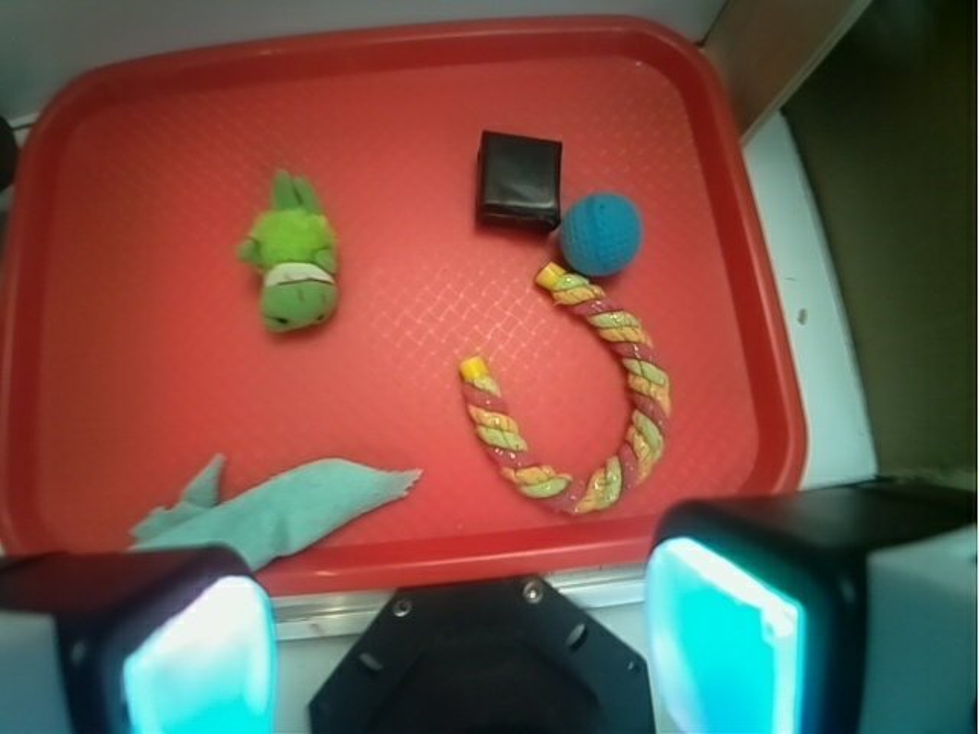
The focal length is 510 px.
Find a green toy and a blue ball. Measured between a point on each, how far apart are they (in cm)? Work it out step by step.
Green toy: pixel (292, 260), depth ≈ 24.3 cm
Blue ball: pixel (600, 233), depth ≈ 24.2 cm
Difference in the image plane ≈ 14.9 cm
Depth difference = 24.3 - 24.2 = 0.1 cm
Total distance = sqrt(difference in the image plane^2 + depth difference^2) = sqrt(14.9^2 + 0.1^2) = 14.9 cm
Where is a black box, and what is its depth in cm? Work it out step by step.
Pixel: (519, 179)
Edge pixels: (518, 228), (521, 136)
Size in the image = sqrt((521 - 518)^2 + (228 - 136)^2) = 92 px
Physical size ≈ 4.8 cm
Depth = focal length * physical size / size in the image = 510 * 4.8 / 92 = 26.6 cm
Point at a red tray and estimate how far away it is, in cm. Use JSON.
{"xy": [155, 415], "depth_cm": 25.2}
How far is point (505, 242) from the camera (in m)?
0.276
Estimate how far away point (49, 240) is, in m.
0.266
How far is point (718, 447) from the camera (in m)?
0.262
